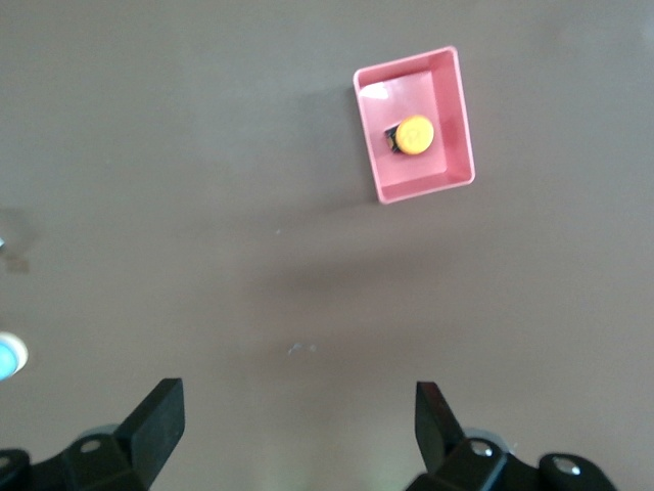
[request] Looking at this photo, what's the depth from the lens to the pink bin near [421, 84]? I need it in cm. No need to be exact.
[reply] about 48cm
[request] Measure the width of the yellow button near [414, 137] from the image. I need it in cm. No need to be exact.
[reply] about 4cm
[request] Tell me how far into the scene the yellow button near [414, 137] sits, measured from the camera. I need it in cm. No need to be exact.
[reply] about 42cm
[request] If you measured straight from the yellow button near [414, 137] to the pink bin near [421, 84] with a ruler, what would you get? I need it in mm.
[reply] about 104mm
